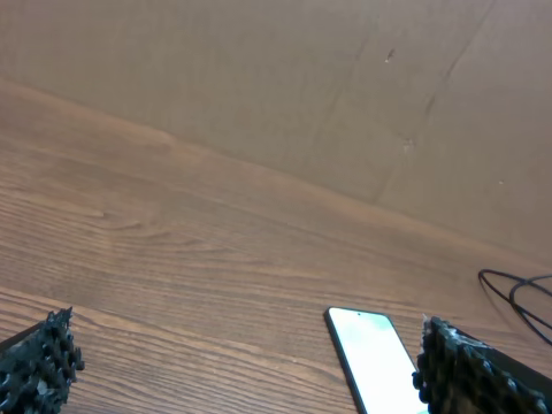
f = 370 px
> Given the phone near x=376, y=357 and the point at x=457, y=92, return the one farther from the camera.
The point at x=457, y=92, by depth.
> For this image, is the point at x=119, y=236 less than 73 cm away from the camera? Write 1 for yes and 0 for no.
1
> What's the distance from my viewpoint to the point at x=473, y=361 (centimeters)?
8.0 cm or so.
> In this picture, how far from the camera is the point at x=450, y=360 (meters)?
Estimated at 0.087 m.
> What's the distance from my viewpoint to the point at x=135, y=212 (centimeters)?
39.6 cm, roughly.
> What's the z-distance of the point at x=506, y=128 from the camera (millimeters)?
It's roughly 638 mm from the lens.
